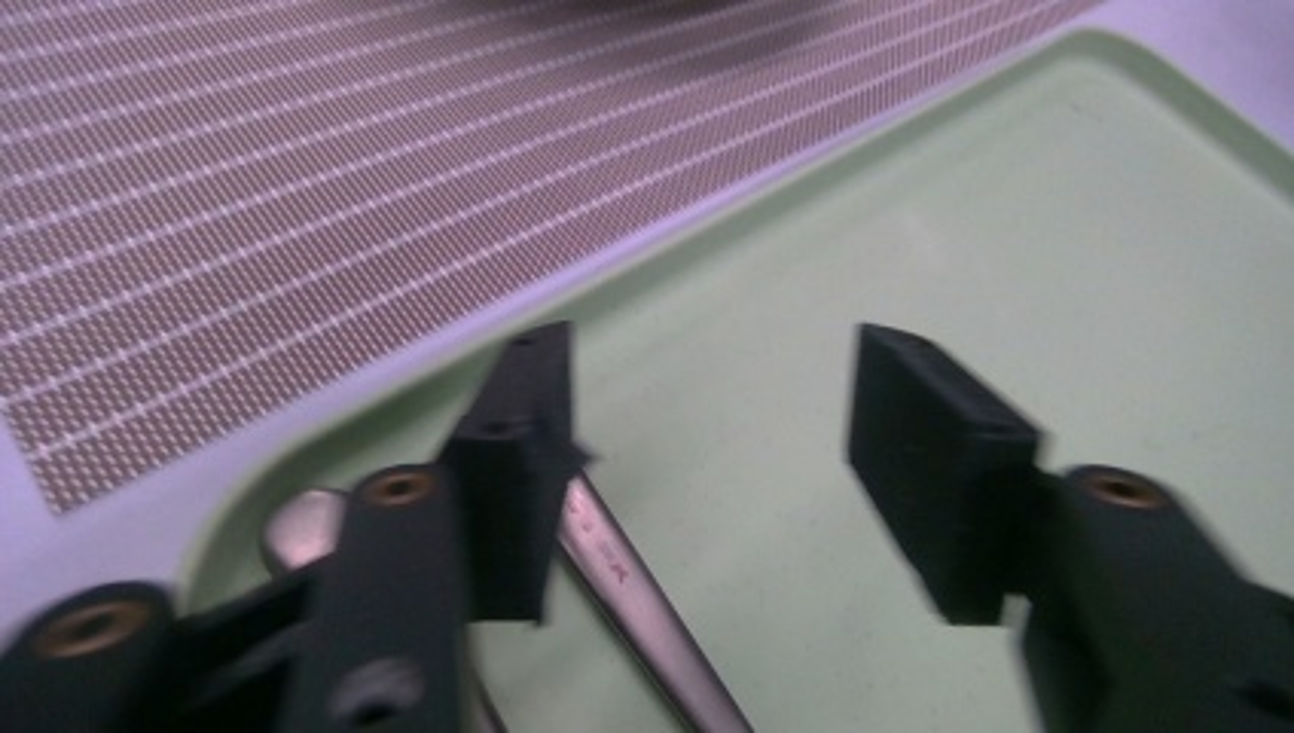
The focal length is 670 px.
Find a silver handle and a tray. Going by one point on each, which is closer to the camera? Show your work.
Silver handle: at (633, 603), depth ~ 12.7 cm
Tray: at (914, 196), depth ~ 20.7 cm
Comparison: 12.7 < 20.7
Closer: silver handle
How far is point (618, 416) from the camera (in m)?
0.15
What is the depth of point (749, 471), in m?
0.15
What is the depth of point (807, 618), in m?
0.13
